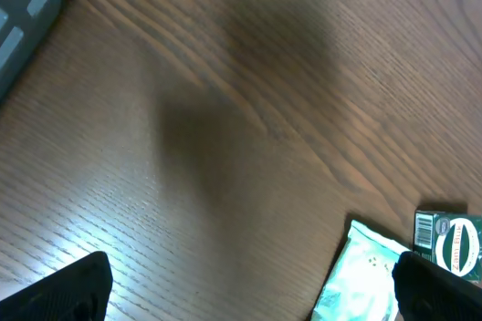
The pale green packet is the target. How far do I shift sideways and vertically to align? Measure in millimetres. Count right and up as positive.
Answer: [89, -134]
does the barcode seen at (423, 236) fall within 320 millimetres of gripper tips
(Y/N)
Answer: Y.
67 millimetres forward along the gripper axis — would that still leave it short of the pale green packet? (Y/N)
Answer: Y.
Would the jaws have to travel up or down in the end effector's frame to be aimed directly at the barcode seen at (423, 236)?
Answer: down
